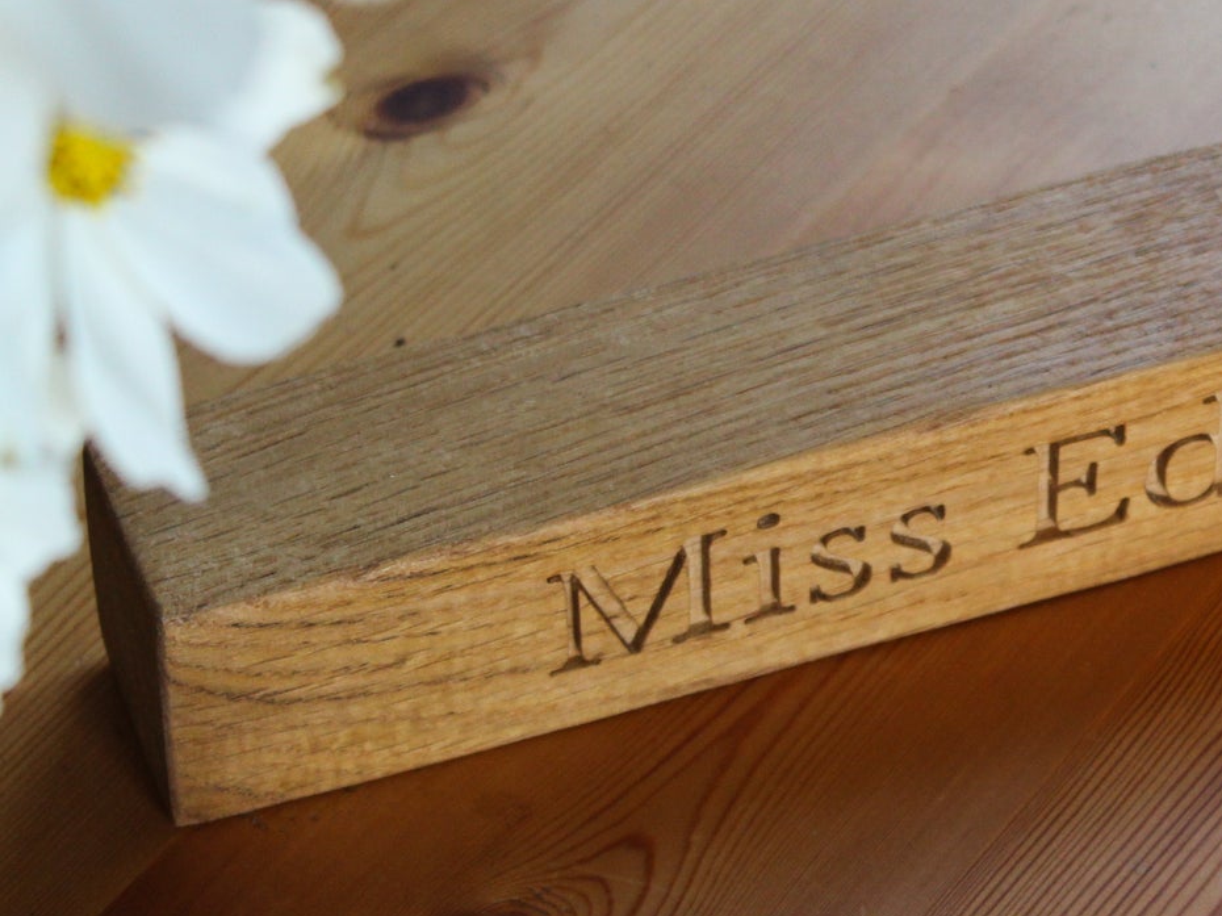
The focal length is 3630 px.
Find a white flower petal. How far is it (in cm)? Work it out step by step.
Position in the image: (122, 363)
Endpoints: (72, 214), (187, 500)
Apparent size = √((187 - 72)² + (500 - 214)²) = 308 px
True size ≈ 2.8 cm
Depth = focal length × true size / apparent size = 3630 × 2.8 / 308 = 33.0 cm
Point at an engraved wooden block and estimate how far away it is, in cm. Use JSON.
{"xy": [965, 414], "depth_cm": 50.3}
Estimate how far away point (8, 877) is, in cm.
50.0
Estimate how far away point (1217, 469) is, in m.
0.53
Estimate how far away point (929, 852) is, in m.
0.51
